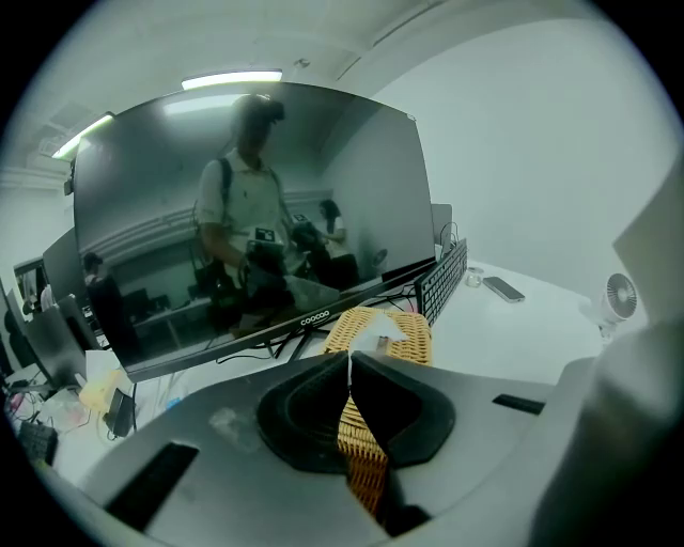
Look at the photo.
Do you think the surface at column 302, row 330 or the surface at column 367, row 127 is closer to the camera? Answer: surface at column 367, row 127
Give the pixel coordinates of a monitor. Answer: column 247, row 213
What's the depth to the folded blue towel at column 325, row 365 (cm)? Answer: Not in this picture
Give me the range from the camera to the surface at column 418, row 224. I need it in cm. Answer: 30
